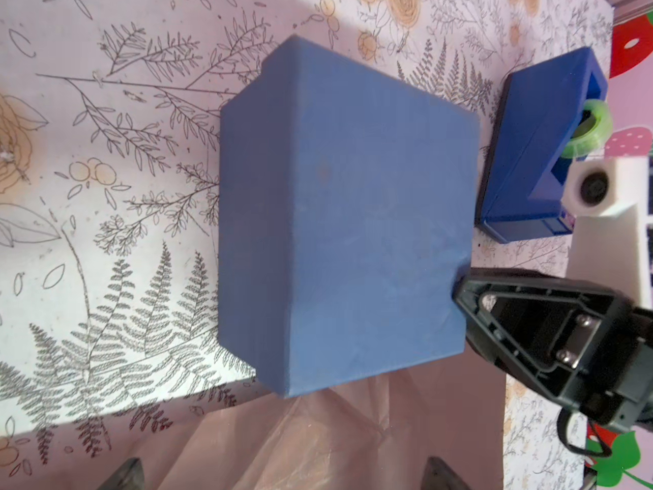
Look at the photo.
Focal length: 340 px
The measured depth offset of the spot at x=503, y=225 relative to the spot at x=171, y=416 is 7 inches.
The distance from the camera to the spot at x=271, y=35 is 8 inches.
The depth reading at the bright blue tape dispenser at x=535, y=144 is 14 inches.
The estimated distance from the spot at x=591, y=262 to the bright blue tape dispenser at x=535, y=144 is 6 inches.
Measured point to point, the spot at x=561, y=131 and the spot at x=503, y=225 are 3 inches apart.
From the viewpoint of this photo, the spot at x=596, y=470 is 26 inches away.
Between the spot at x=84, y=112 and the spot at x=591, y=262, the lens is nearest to the spot at x=84, y=112.
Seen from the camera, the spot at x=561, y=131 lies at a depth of 13 inches.
